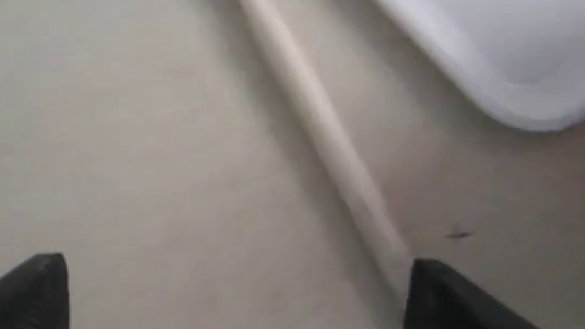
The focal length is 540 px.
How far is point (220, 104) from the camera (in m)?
0.23
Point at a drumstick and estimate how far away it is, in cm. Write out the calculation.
Position in the image: (301, 83)
Opposite edges: (309, 135), (338, 119)
Apparent span = √((338 − 309)² + (135 − 119)²) = 33 px
Actual span ≈ 1.4 cm
Distance from the camera = focal length × actual span / apparent span = 540 × 1.4 / 33 = 22.9 cm
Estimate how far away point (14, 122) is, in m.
0.23
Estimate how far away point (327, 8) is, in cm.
23.1
